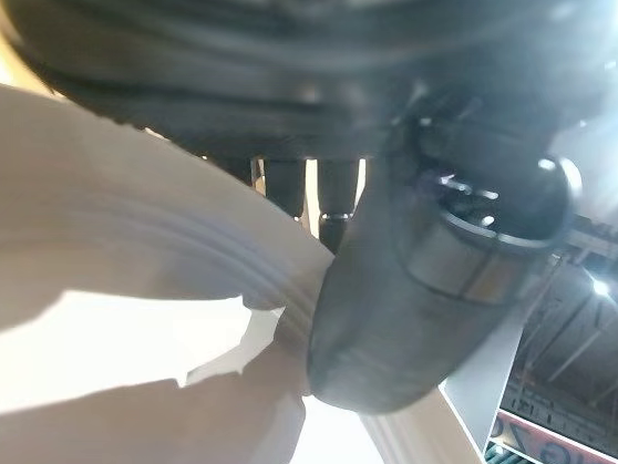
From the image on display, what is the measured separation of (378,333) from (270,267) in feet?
0.122

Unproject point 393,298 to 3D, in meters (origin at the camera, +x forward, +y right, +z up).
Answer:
(0.063, 0.016, -0.013)

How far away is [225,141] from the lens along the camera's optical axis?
0.233 feet

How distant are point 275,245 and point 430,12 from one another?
0.058 metres

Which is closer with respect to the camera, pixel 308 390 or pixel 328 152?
pixel 328 152

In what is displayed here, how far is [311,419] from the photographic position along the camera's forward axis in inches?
4.36

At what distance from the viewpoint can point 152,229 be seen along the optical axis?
0.322 feet

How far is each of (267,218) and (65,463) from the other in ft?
0.260

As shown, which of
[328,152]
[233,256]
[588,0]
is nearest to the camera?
[588,0]

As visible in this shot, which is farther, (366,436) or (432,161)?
(366,436)

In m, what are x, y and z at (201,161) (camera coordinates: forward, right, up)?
(0.078, -0.024, 0.016)

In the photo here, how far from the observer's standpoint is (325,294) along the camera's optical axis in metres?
0.078

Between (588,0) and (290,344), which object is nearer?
(588,0)

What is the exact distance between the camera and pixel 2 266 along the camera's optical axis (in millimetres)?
99

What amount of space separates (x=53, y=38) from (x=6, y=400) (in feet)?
0.285

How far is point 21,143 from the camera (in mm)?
90

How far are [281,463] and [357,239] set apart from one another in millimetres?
83

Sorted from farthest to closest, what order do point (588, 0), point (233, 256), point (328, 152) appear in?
point (233, 256), point (328, 152), point (588, 0)

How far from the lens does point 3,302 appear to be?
0.097 meters

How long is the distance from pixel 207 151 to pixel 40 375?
0.078 metres

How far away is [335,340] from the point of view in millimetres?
74

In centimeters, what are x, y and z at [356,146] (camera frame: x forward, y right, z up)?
(6.5, 0.9, 1.6)

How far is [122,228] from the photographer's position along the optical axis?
0.102 m
